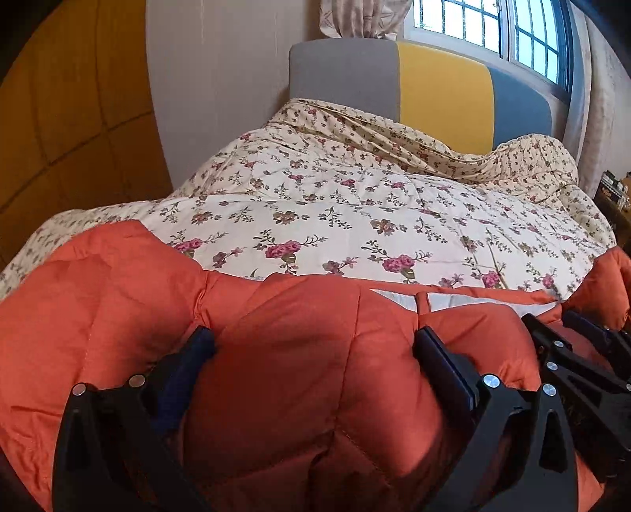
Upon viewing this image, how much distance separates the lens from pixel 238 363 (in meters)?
0.087

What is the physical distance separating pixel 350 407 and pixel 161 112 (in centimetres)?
165.9

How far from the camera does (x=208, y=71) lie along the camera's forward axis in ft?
2.897

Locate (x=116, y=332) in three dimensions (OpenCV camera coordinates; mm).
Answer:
(-90, 31, 81)

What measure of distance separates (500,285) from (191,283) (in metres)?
0.253

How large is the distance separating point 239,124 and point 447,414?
1350mm

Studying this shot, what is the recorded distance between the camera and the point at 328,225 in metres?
0.241

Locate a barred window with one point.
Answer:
(492, 23)

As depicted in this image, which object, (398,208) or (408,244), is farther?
(398,208)

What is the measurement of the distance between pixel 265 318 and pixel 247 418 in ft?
0.140

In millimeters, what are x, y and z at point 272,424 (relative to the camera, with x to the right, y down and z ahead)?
(-14, 53, 67)

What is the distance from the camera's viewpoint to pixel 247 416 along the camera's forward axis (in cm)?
6.9

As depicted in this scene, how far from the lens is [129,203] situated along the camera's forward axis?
314 mm

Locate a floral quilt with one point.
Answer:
(315, 196)

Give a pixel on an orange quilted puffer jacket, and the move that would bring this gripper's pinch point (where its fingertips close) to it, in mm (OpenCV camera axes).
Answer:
[275, 394], offset (-13, 10, -55)

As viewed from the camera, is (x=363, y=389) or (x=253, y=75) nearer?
(x=363, y=389)

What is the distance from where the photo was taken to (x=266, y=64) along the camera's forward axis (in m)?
0.848

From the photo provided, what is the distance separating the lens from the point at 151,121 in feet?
3.376

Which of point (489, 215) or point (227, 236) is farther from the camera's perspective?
point (489, 215)

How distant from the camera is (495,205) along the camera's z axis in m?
0.404
